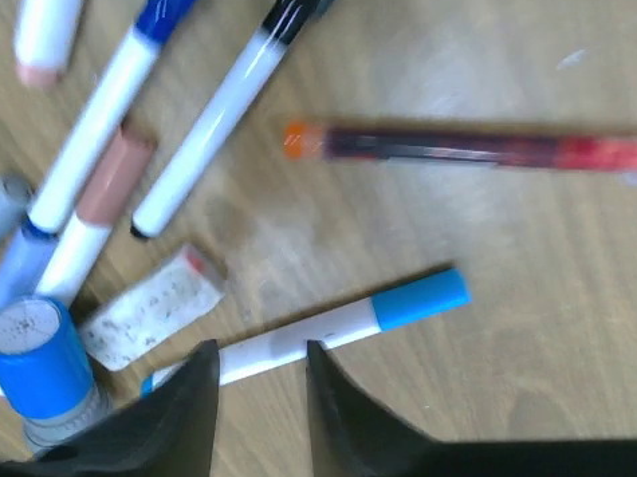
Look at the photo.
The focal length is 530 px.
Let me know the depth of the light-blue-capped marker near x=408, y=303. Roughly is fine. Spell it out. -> Seventeen centimetres.
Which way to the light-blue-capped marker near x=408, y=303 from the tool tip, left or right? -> Right.
